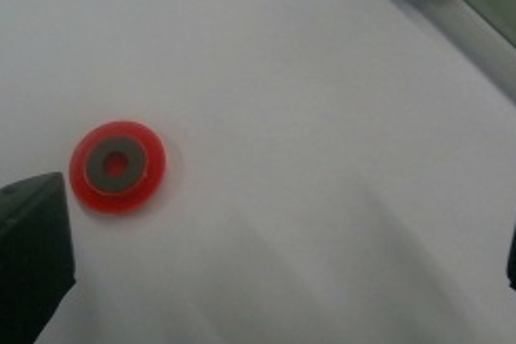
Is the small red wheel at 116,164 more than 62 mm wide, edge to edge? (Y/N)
N.
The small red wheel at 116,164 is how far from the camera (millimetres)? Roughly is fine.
133 mm.
